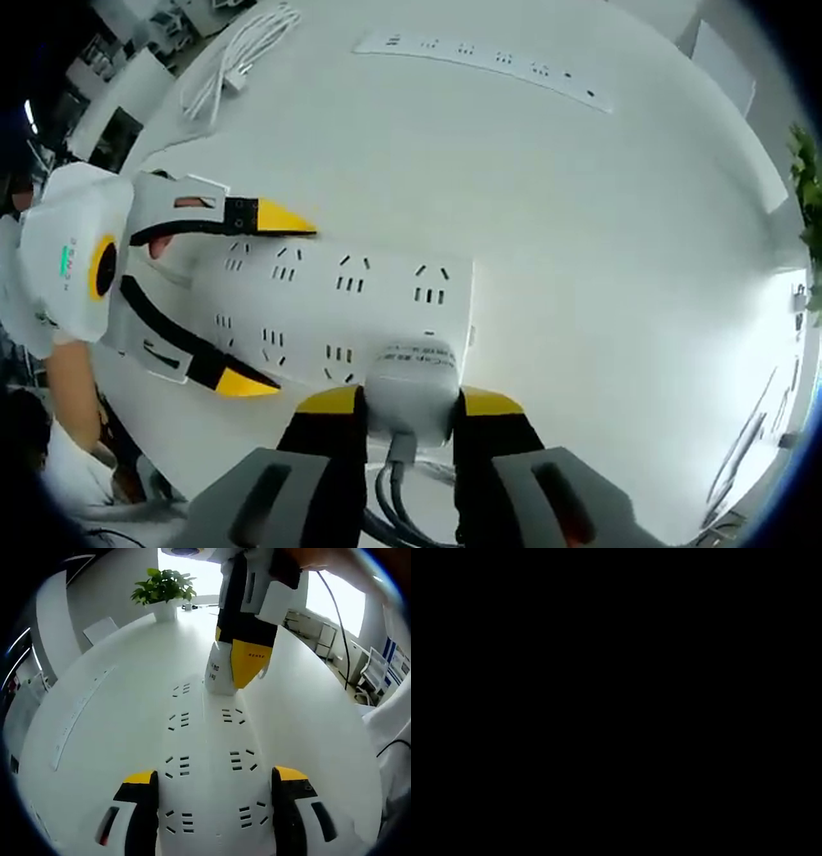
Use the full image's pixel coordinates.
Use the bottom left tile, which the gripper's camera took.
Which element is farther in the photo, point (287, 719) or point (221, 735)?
point (287, 719)

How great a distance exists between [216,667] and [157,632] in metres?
0.484

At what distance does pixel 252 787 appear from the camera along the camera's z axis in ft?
0.267

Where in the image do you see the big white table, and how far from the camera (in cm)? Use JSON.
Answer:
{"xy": [96, 676], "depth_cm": 26.5}

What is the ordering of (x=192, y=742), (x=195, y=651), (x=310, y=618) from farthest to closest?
(x=310, y=618) → (x=195, y=651) → (x=192, y=742)

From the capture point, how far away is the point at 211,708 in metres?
0.135

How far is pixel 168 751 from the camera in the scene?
0.106 metres

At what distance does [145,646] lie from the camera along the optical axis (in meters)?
0.350

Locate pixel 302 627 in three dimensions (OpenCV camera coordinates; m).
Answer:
(1.362, -1.202, 1.412)

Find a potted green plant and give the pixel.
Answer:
[163, 588]

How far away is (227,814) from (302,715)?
158 mm

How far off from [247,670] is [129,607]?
7.247 feet

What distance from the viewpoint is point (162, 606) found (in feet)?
1.729

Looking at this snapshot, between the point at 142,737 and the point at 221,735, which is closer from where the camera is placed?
the point at 221,735

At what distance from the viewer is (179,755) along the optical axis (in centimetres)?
10.2

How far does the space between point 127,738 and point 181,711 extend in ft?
0.275

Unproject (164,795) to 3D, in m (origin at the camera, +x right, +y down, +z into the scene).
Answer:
(-0.034, 0.064, 0.080)

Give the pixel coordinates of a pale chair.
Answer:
[99,630]

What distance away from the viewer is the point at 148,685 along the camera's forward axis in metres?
0.215

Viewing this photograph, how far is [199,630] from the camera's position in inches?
16.54
